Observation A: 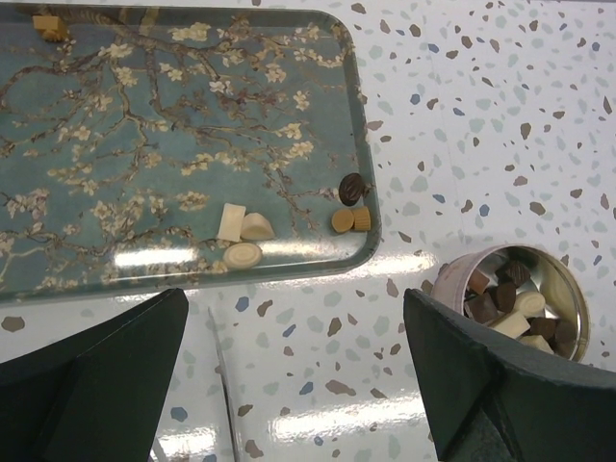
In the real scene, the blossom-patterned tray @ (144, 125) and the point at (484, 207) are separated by 38.7 centimeters, point to point.
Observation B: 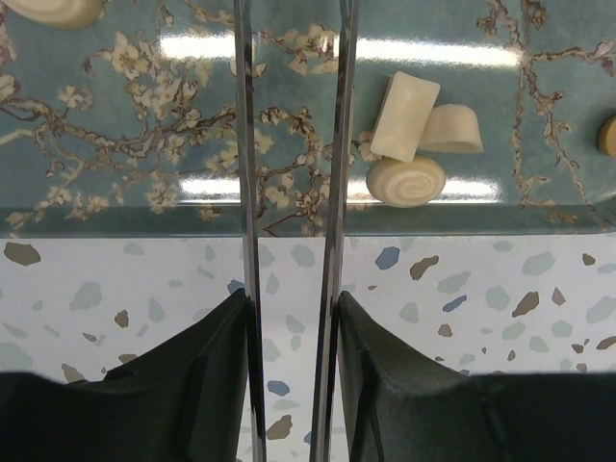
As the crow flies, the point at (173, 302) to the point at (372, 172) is 13.7 centimeters.
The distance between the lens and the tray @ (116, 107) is 17.6 centimeters.
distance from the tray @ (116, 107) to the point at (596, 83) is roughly 23.1 centimeters
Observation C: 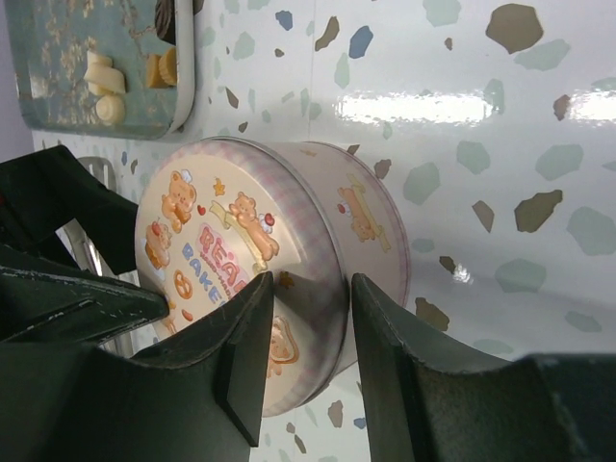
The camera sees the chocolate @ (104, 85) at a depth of 33.4 centimeters.
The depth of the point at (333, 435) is 24.4 centimeters.
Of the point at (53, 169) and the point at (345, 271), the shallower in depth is the point at (345, 271).
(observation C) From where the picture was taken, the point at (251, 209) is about 15.2 centimeters away.
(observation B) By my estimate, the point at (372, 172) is 18.9 centimeters from the camera.
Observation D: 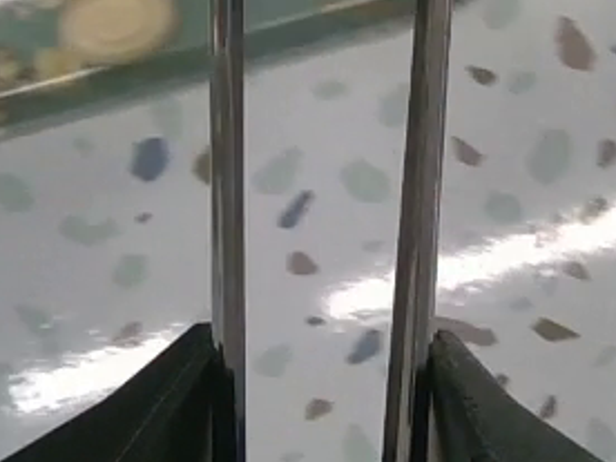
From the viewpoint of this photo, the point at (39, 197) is 30.6 centimeters away.
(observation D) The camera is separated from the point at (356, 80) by 30.5 centimeters.
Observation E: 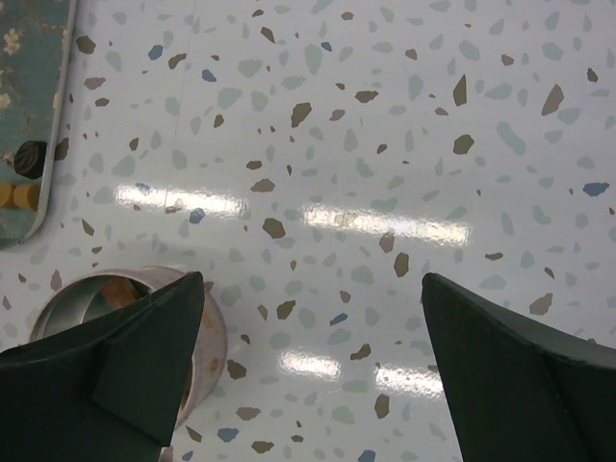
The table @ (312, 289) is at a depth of 32.3 centimeters.
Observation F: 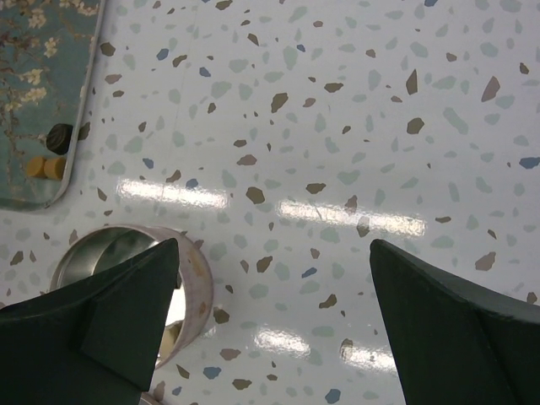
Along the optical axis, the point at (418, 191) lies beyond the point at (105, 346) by 23.5 centimeters.
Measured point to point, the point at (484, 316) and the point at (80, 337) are 8.9 centimeters apart.
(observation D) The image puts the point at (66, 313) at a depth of 31.5 centimeters.
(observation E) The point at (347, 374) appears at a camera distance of 31.8 centimeters.
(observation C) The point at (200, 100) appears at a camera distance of 28.1 centimeters.
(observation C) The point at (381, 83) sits 18.2 centimeters from the camera.
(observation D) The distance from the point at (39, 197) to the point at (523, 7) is 18.2 centimeters.
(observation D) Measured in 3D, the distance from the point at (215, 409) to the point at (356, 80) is 19.5 centimeters.
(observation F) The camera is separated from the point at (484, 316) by 6.8 centimeters.
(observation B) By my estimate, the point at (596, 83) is 18.0 centimeters from the camera.
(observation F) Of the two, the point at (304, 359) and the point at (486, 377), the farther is the point at (304, 359).
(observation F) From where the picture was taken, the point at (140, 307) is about 10.7 centimeters away.
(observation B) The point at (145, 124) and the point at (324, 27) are 9.5 centimeters apart.
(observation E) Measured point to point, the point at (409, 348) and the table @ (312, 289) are 9.3 centimeters apart.
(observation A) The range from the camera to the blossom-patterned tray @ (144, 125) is 38.8 centimeters.
